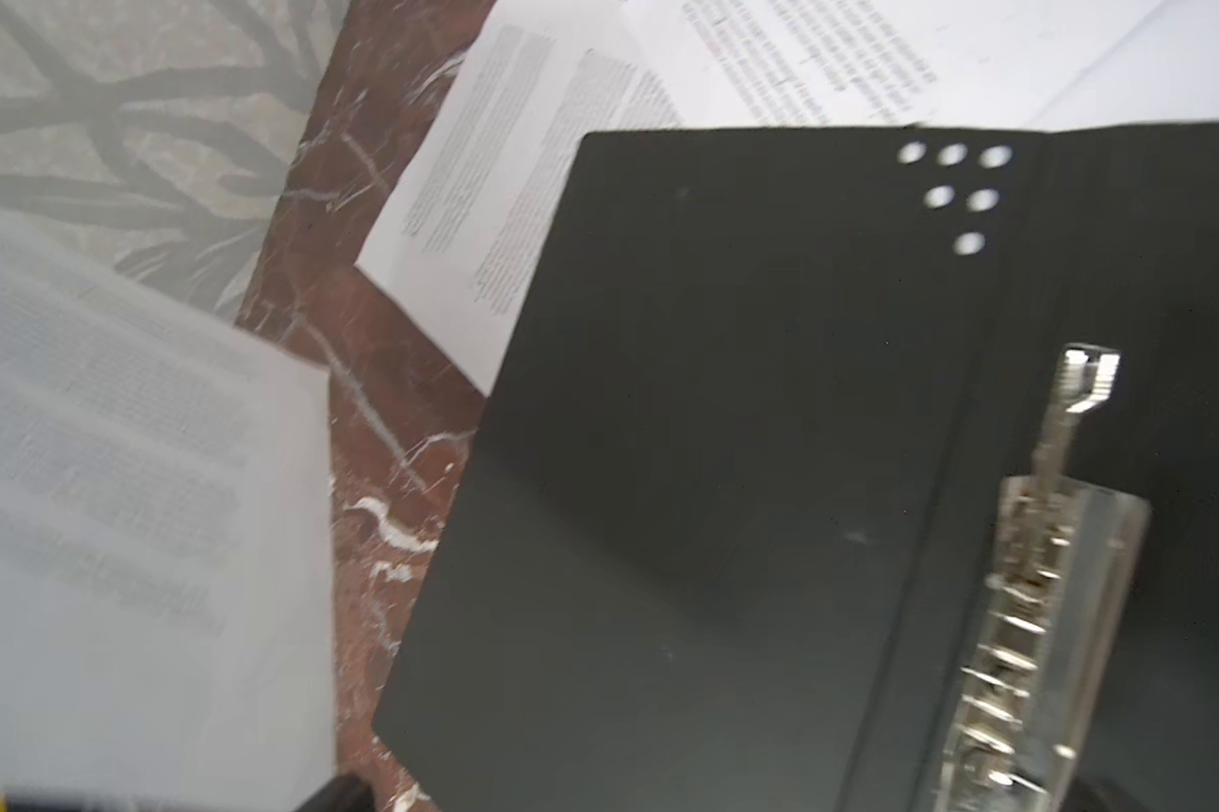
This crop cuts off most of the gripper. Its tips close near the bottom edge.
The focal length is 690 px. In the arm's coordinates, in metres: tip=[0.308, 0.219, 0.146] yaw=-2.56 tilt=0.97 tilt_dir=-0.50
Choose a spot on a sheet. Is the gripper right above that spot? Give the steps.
Sheet: pixel (554, 78)
Spot straight below the gripper: (965, 743)
Gap right in the picture ≈ -0.187 m
Gap up in the picture ≈ 0.323 m
Picture right, in the arm's axes = (cos(yaw), sin(yaw)) = (cos(-2.56), sin(-2.56)) = (-0.836, -0.549)
Picture up, in the arm's axes = (-sin(yaw), cos(yaw)) = (0.549, -0.836)
Move = gap right × picture right + gap up × picture up = -0.187 × (-0.836, -0.549) + 0.323 × (0.549, -0.836) = (0.334, -0.167) m
New position = tip + move = (0.308, 0.219) + (0.334, -0.167) = (0.642, 0.052) m
Length of the move = √(0.334² + (-0.167)²) = 0.373 m
Lined up (within 0.02 m)? 0.373 ≥ 0.02, so no
